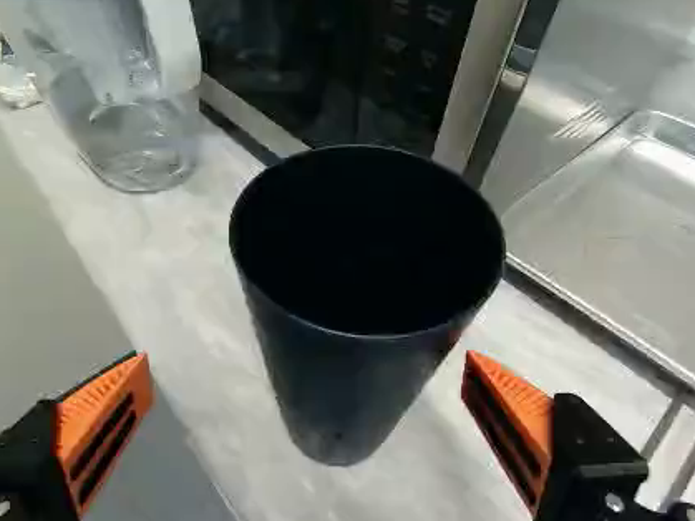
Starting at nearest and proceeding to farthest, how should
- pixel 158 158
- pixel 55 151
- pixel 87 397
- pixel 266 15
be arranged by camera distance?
1. pixel 87 397
2. pixel 266 15
3. pixel 158 158
4. pixel 55 151

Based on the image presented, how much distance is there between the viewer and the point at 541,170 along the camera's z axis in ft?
1.14

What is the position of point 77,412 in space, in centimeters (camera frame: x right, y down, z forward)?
(-9.2, 5.2, 12.4)

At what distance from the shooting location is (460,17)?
0.19 metres

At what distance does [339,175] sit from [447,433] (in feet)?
0.61

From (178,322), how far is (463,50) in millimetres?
257

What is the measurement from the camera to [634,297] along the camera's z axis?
33.2cm

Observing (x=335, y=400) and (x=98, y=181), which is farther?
(x=98, y=181)

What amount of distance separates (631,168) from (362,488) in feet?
1.38

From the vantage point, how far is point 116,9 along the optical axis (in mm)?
245

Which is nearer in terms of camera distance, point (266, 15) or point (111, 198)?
point (266, 15)

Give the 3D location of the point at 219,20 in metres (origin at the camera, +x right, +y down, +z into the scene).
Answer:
(-0.112, -0.209, 0.341)

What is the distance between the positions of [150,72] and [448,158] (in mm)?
222

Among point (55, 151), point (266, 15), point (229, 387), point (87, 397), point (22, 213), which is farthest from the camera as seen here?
point (22, 213)

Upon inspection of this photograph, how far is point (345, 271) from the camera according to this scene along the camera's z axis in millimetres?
200

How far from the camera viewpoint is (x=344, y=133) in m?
0.29

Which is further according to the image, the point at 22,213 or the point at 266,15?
the point at 22,213

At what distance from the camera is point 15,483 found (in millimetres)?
94

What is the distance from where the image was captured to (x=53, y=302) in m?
0.78

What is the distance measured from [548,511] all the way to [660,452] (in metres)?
0.20

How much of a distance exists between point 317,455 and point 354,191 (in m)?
0.15

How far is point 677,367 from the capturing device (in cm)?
27.0

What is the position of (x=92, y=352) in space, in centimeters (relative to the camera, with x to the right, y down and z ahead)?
(-64.8, 23.4, 93.4)
